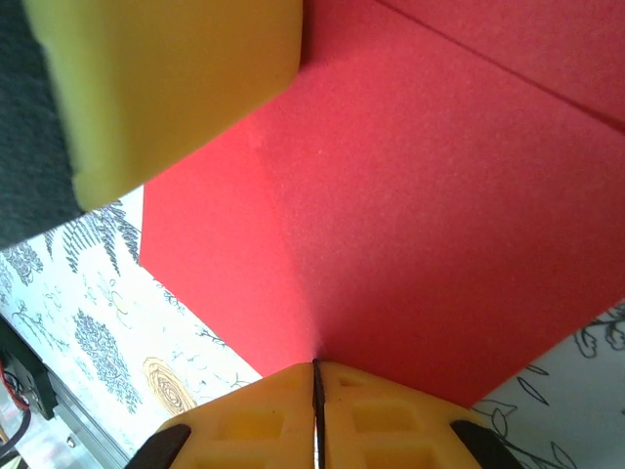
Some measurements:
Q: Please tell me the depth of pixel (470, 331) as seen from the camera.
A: Somewhere near 63 millimeters.
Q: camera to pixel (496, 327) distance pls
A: 60 millimeters from the camera.
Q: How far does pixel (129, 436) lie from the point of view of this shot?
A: That's 224 millimeters.
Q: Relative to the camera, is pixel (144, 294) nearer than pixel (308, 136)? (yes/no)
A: No
